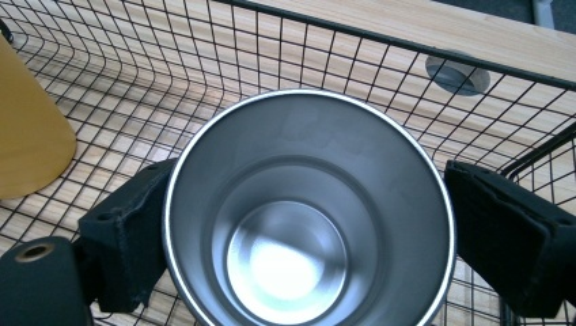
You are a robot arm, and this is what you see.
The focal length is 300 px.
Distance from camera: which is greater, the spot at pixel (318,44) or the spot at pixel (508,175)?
the spot at pixel (318,44)
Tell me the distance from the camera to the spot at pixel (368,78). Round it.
approximately 22cm
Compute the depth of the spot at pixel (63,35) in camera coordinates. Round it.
approximately 23cm
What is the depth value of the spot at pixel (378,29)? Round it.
approximately 25cm
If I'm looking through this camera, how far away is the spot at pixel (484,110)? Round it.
approximately 21cm
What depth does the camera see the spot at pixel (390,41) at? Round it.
approximately 13cm
